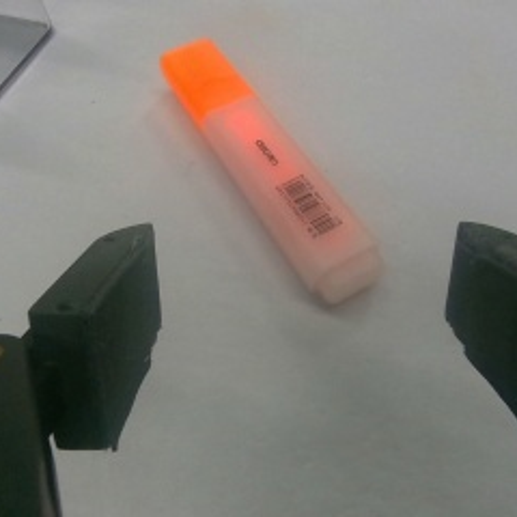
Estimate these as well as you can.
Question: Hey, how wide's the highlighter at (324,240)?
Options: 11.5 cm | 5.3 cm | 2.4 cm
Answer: 2.4 cm

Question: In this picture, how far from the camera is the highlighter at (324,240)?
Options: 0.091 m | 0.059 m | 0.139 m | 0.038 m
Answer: 0.139 m

